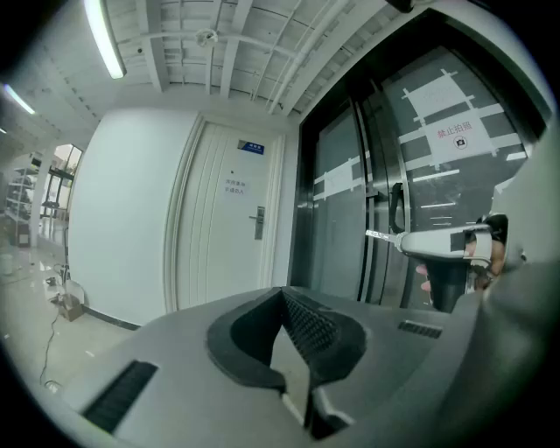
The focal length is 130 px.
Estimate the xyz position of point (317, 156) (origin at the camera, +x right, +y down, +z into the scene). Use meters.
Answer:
(0.392, -0.743, 1.338)

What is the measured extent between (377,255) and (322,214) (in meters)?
0.62

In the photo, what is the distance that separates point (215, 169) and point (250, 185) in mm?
394

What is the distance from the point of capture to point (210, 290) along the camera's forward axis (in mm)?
1139

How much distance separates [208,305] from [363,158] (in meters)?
1.00

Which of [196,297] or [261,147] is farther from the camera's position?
[261,147]

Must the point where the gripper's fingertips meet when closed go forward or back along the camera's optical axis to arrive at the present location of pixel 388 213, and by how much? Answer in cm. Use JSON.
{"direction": "forward", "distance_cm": 50.0}

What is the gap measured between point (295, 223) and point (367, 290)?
0.89 metres

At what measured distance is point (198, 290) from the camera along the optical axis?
109.8cm

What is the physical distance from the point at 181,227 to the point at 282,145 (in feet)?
4.50

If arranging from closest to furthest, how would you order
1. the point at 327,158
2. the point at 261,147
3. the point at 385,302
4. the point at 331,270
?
the point at 385,302
the point at 331,270
the point at 327,158
the point at 261,147

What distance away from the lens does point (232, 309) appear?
0.07 meters

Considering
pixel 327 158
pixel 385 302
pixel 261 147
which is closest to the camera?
pixel 385 302

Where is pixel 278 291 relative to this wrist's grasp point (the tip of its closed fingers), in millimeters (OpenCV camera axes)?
(-10, 1, -12)

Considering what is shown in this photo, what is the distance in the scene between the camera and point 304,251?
4.481 ft

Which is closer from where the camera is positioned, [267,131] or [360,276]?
[360,276]

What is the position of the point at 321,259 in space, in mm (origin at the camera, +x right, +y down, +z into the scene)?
(355, 319, 1123)

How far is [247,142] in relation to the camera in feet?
4.25

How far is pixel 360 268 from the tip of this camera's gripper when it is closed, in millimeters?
752

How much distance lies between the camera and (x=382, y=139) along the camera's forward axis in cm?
62.3

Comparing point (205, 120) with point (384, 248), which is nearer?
point (384, 248)

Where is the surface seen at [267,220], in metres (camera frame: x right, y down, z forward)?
(-0.145, -0.026, 1.336)

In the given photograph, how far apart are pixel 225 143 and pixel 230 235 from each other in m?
0.98

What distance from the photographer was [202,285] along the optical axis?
3.656 feet

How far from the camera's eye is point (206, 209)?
1160 millimetres

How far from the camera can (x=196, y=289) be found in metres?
1.09

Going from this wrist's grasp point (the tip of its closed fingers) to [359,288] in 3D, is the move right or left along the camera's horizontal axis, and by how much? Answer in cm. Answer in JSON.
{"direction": "right", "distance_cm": 44.5}
